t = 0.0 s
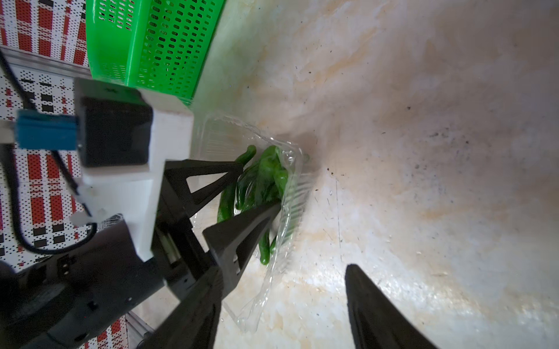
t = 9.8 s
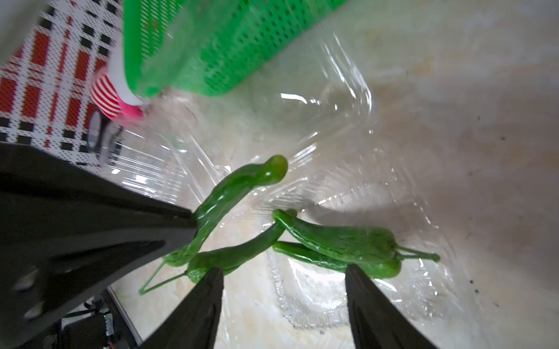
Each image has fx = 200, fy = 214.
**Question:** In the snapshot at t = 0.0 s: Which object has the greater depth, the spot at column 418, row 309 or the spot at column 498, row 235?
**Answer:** The spot at column 418, row 309

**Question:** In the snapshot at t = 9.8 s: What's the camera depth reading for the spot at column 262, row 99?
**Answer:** 24.1 centimeters

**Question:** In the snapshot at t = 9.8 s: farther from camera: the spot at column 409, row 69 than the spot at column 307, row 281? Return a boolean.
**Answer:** False

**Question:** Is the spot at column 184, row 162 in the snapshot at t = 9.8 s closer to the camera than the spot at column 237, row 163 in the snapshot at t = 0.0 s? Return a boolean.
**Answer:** False

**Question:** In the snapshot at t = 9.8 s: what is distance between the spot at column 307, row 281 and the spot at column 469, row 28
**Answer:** 22.8 centimeters

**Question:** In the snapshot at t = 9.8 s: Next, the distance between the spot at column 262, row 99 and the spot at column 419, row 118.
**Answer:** 16.4 centimeters

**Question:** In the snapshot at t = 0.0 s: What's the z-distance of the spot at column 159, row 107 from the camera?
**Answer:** 9.7 centimeters

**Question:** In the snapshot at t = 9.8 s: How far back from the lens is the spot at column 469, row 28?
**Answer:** 14.0 centimeters

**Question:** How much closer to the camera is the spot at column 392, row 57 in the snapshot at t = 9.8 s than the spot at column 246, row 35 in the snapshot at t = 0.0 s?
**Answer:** 7.9 centimeters

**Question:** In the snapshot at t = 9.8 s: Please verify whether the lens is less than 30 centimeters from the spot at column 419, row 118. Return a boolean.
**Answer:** True

